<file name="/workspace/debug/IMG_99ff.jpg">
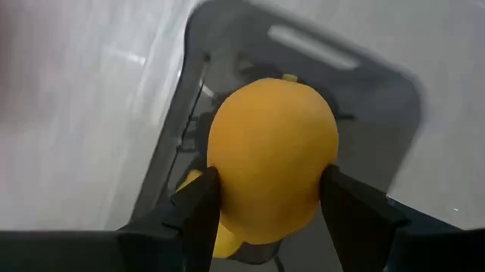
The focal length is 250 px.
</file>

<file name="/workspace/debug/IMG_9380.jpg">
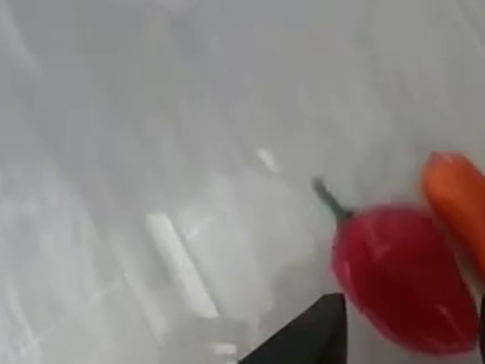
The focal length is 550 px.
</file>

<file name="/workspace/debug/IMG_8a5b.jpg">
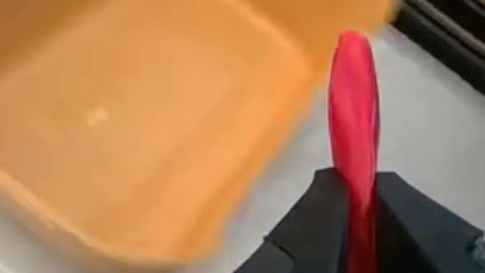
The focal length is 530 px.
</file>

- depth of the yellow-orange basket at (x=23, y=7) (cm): 24.4
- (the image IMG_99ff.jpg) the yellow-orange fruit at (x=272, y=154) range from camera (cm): 9.0
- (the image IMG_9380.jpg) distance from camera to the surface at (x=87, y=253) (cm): 14.4
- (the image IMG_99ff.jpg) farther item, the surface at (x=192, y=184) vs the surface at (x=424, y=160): surface at (x=424, y=160)
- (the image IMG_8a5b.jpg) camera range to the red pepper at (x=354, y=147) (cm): 9.6
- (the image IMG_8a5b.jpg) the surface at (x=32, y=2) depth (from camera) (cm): 24.6
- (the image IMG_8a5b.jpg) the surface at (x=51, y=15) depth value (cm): 26.4
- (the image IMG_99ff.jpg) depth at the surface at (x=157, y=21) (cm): 19.0
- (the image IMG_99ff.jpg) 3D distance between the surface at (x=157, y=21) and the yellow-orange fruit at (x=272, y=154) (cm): 16.1
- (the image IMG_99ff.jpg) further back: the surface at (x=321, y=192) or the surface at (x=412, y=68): surface at (x=412, y=68)
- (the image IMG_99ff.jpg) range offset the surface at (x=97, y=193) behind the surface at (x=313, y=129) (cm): 11.5
